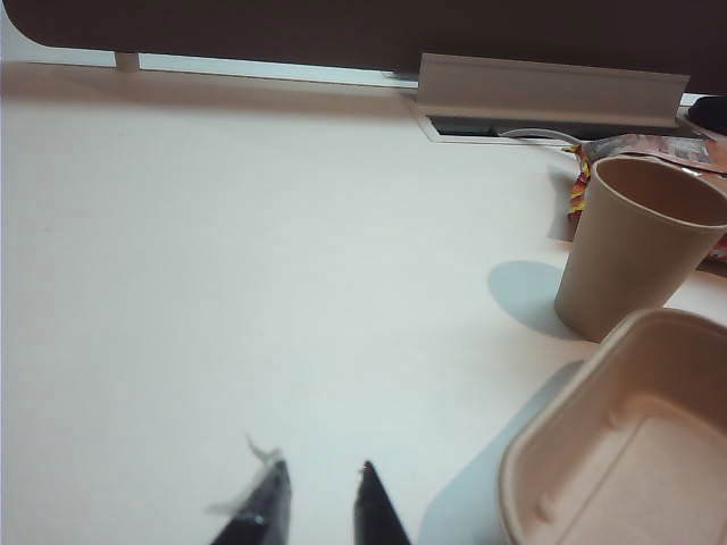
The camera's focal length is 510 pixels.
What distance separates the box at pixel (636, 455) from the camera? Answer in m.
~0.25 metres
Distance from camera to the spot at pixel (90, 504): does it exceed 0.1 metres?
yes
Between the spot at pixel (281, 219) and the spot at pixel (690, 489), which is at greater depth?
the spot at pixel (281, 219)
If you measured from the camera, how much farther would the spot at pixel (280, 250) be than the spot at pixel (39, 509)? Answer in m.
~0.15 metres
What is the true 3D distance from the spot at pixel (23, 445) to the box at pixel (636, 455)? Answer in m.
~0.27 metres
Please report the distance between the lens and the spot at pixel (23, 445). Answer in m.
~0.21 metres
